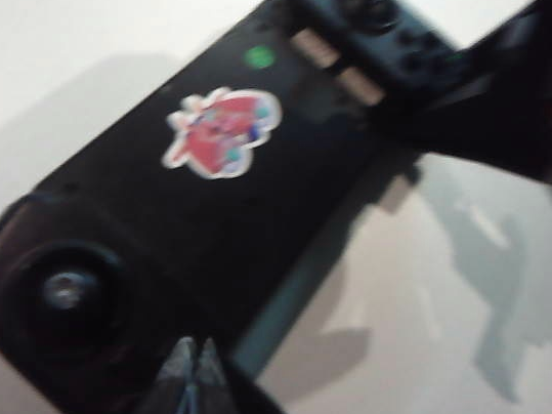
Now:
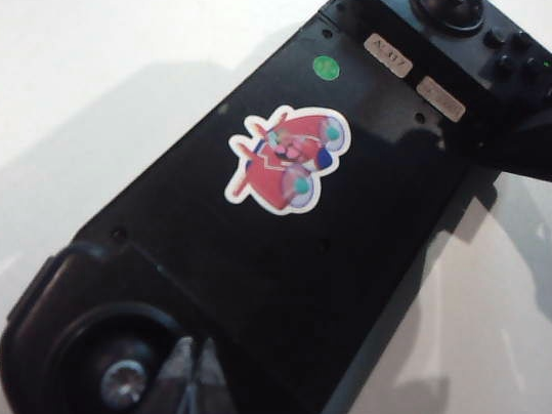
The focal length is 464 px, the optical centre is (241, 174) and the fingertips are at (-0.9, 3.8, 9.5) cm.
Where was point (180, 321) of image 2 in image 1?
[122, 256]
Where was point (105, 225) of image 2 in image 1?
[59, 182]
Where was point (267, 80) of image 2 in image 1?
[206, 66]
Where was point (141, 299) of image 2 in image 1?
[88, 238]
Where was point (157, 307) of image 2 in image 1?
[101, 244]
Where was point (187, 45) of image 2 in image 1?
[141, 38]
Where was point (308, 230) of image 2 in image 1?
[238, 191]
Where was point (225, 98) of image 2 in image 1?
[169, 81]
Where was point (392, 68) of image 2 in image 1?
[320, 58]
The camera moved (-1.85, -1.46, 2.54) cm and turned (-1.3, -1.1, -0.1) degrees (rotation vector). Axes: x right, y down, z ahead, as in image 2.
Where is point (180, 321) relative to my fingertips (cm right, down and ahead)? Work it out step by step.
In image 1: (122, 256)
Lens distortion: small
With the camera's turn undone = (122, 256) rotated by (1.3, 1.1, 0.1) degrees = (132, 245)
Disparity in y = 245 − 321 = -76 px
Pixels from centre = 245 − 174 = 71 px
Depth = (focal length × move down − pixels from centre × move ahead) ÷ disparity = (464 × (-1.46) − 71 × 2.54) ÷ (-76) = (-677.44 − 180.34) ÷ (-76) = -857.78 ÷ (-76) = 11.3 cm
Right of the camera = (x − centre x) × depth ÷ focal length = (180 − 241) × 11.3 ÷ 464 = -1.5 cm
Down from the camera = (y − centre y) × depth ÷ focal length = (321 − 174) × 11.3 ÷ 464 = 3.6 cm
Offset = (right, down, depth) − fingertips = (-1.5, 3.6, 11.3) − (-0.9, 3.8, 9.5) = (-0.6, -0.2, 1.8) cm
Between the fingers? no
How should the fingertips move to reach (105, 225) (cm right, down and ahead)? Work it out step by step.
In image 1: (59, 182)
Lens distortion: small
With the camera's turn undone = (59, 182) rotated by (1.3, 1.1, 0.1) degrees = (69, 171)
Disparity in y = 171 − 225 = -54 px
Pixels from centre = 171 − 174 = -3 px
Depth = (focal length × move down − pixels from centre × move ahead) ÷ disparity = (464 × (-1.46) − (-3) × 2.54) ÷ (-54) = (-677.44 − (-7.62)) ÷ (-54) = -669.82 ÷ (-54) = 12.4 cm
Right of the camera = (x − centre x) × depth ÷ focal length = (105 − 241) × 12.4 ÷ 464 = -3.6 cm
Down from the camera = (y − centre y) × depth ÷ focal length = (225 − 174) × 12.4 ÷ 464 = 1.4 cm
Offset = (right, down, depth) − fingertips = (-3.6, 1.4, 12.4) − (-0.9, 3.8, 9.5) = (-2.7, -2.4, 2.9) cm
Between the fingers? no
